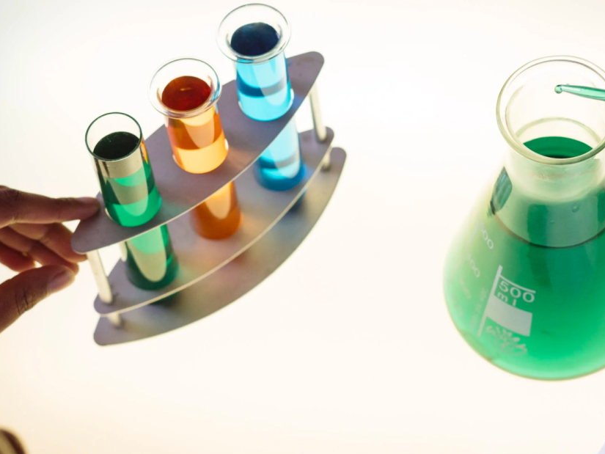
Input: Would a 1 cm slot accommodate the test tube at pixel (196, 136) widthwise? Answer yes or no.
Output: no
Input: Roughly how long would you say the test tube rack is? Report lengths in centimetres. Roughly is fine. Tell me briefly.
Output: Approximately 19 cm.
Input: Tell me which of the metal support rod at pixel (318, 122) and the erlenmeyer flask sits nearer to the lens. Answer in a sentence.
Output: The erlenmeyer flask is closest.
